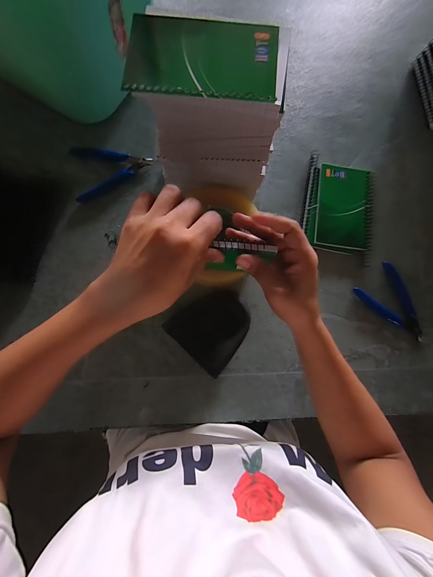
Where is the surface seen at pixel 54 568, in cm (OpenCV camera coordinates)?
(-10.0, 17.3, 15.3)

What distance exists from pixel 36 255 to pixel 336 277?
0.445 metres

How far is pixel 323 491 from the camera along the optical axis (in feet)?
0.654

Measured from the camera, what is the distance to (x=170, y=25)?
0.724 ft

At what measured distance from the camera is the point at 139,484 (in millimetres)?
204

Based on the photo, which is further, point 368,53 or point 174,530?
point 368,53

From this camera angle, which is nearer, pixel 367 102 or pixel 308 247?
pixel 308 247

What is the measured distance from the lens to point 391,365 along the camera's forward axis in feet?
1.201

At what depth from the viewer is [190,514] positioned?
7.55 inches

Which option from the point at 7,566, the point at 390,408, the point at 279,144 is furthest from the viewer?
the point at 279,144

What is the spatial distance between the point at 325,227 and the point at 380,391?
0.255 meters

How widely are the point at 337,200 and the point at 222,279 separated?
218mm

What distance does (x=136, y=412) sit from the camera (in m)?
0.352

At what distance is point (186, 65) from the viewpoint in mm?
215

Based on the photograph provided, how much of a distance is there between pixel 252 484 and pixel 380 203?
0.416 m

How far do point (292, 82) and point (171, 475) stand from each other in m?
0.581

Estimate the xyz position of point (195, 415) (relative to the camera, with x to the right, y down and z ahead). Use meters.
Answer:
(-0.030, 0.178, 0.349)

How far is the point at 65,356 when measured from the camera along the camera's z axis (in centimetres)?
20.8

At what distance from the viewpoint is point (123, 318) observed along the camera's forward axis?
0.198m

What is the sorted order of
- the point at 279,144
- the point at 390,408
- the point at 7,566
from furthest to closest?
1. the point at 279,144
2. the point at 390,408
3. the point at 7,566

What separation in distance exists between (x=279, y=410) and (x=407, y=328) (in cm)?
22.6

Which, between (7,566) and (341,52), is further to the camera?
(341,52)

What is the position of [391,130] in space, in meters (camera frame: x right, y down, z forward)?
(0.296, -0.268, 0.420)
